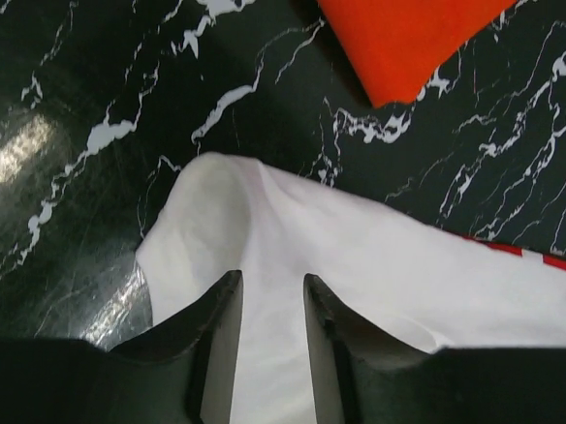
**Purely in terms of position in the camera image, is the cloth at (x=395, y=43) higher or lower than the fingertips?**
The cloth at (x=395, y=43) is higher in the camera image.

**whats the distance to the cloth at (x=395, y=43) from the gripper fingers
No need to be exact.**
The fingertips are 7 in from the cloth at (x=395, y=43).

